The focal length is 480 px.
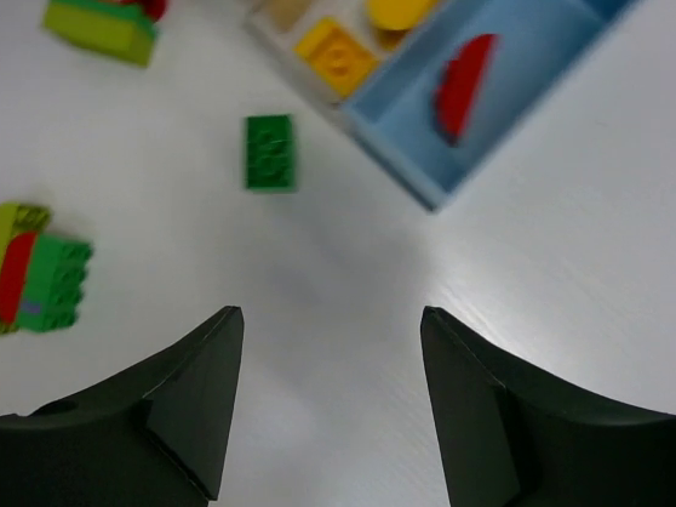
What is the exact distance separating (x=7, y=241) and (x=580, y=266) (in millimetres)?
373

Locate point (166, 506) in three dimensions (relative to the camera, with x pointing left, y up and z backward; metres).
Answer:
(0.030, -0.044, -0.083)

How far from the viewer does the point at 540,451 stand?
0.065 metres

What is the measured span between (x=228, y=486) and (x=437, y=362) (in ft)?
0.840

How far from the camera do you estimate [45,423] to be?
0.061m

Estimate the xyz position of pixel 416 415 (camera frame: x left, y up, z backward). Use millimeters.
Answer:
(-51, -105, -310)

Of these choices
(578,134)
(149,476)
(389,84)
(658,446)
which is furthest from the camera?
(578,134)

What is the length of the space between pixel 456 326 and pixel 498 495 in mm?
47

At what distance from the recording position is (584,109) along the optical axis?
0.302 m

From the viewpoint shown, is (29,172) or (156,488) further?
(29,172)

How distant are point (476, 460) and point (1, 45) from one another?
423 millimetres

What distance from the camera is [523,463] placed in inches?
2.77

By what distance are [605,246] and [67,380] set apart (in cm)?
37.6

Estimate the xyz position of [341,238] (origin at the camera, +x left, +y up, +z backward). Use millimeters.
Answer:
(-2, 10, -318)

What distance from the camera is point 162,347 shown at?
330mm

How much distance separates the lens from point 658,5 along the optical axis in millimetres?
299

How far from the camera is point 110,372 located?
1.097ft

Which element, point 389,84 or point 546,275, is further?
point 546,275

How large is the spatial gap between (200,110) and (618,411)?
0.319m

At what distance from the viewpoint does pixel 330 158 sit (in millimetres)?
319

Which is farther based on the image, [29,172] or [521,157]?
[29,172]

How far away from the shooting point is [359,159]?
31.7cm

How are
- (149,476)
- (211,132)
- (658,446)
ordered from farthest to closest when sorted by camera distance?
(211,132) → (149,476) → (658,446)
